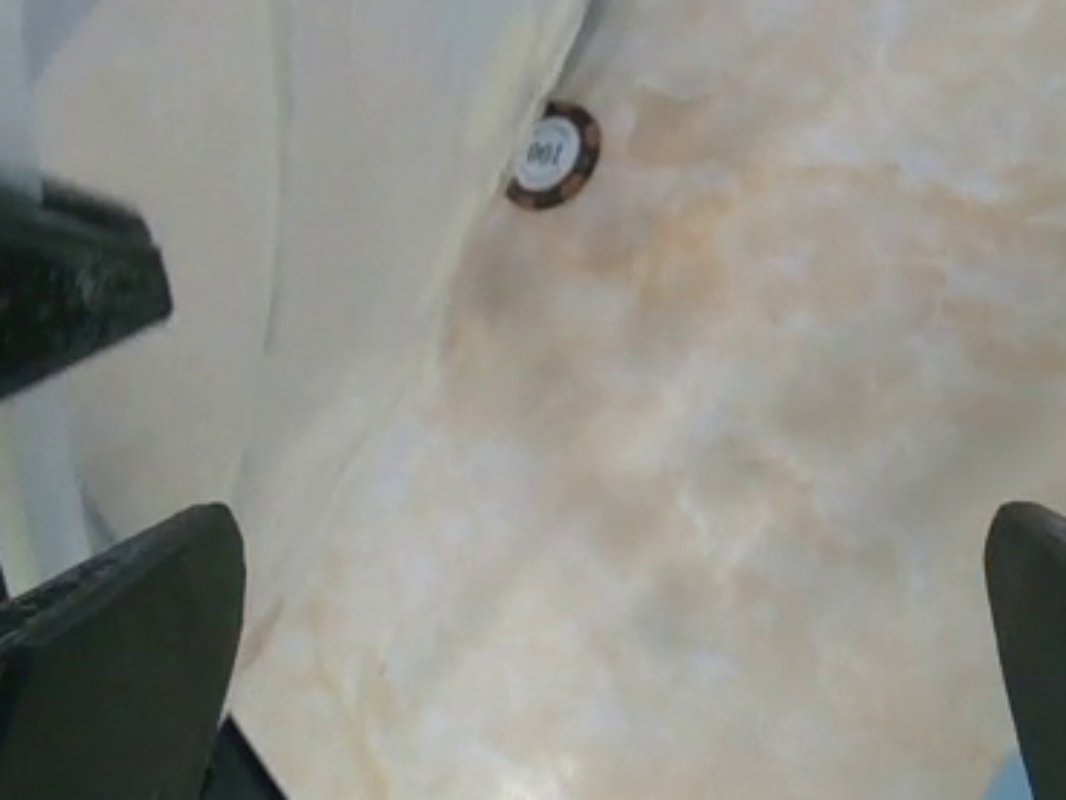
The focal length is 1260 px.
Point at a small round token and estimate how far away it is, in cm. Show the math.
Pixel: (566, 140)
Edge pixels: (531, 209), (585, 109)
Size in pixels = √((585 - 531)² + (209 - 109)²) = 114 px
Physical size ≈ 3.9 cm
Distance = focal length × physical size / size in pixels = 1260 × 3.9 / 114 = 43.1 cm
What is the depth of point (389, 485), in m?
0.42
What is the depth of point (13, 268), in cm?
16.3
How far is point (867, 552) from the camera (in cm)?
33.5
